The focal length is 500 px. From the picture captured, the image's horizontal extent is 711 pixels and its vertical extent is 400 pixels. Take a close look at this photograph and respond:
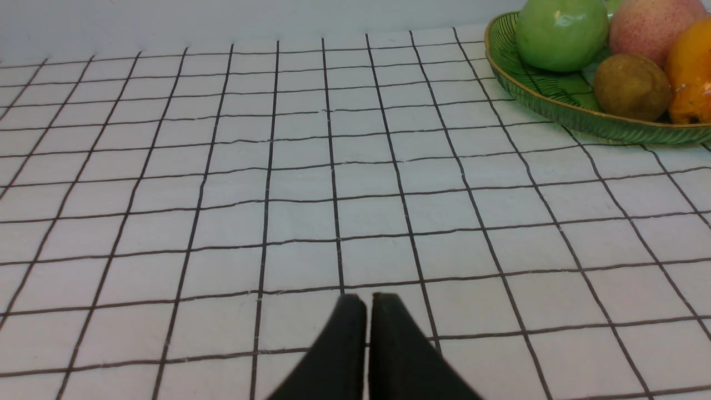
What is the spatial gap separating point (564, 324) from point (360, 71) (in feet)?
1.136

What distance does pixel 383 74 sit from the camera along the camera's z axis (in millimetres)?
536

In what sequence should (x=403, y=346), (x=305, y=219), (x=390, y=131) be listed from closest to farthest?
1. (x=403, y=346)
2. (x=305, y=219)
3. (x=390, y=131)

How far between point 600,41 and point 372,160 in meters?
0.262

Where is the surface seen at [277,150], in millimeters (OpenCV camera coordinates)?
(-69, -48, 432)

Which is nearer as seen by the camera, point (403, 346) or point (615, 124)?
point (403, 346)

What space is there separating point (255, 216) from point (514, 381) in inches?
8.11

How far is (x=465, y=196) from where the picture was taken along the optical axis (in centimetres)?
38.4

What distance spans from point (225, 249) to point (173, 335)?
0.229 ft

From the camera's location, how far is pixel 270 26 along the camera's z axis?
1.880 feet

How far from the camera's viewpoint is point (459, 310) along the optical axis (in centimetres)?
30.3

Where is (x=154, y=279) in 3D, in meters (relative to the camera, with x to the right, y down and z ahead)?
(-0.131, 0.047, 0.323)

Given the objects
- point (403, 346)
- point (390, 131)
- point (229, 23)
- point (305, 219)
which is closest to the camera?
point (403, 346)

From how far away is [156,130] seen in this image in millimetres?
456

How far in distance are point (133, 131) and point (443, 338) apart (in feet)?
1.093

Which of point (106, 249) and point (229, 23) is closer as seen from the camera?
point (106, 249)

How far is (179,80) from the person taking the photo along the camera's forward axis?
1.733 feet

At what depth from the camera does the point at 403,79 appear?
528mm

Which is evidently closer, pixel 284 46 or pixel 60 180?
pixel 60 180

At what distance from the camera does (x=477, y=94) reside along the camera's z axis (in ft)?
1.655

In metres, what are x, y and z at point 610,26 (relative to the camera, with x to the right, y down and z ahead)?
(0.244, -0.173, 0.487)

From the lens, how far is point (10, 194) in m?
0.386

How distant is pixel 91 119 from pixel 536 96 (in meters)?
0.402
